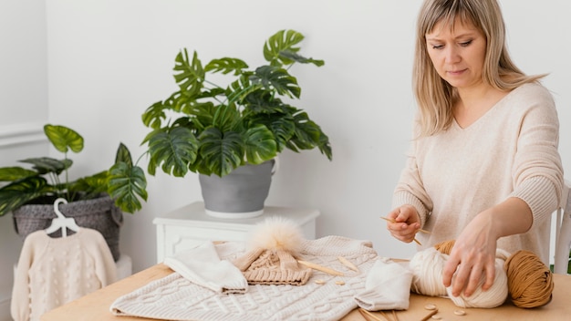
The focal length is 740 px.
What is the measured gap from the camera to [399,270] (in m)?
1.20

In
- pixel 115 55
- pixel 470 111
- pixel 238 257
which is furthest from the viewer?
pixel 115 55

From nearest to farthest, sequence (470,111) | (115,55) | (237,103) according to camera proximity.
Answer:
1. (470,111)
2. (237,103)
3. (115,55)

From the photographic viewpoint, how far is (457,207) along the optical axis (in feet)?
5.35

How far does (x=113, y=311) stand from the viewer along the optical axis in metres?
1.12

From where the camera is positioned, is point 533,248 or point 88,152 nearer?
point 533,248

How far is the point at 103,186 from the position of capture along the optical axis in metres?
2.90

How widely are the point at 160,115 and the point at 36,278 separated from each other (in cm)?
74

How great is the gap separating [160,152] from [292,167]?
0.63 metres

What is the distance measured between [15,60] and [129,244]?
0.90 meters

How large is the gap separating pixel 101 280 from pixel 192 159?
0.68m

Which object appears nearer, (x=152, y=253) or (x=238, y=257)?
(x=238, y=257)

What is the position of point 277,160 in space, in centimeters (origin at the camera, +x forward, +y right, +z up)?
(272, -3, 0)

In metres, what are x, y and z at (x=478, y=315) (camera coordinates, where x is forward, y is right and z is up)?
(1.11, 0.29, -0.23)

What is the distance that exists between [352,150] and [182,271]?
5.15ft

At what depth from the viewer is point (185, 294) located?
46.7 inches

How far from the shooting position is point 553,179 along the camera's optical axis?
1.33 meters

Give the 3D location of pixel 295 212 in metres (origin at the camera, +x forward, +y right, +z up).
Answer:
(2.72, 0.04, -0.19)

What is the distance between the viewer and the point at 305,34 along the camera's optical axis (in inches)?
109

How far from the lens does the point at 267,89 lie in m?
2.51

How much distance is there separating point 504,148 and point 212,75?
1.57 m

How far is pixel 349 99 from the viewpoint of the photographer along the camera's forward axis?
2.74 m

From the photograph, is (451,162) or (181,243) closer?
(451,162)
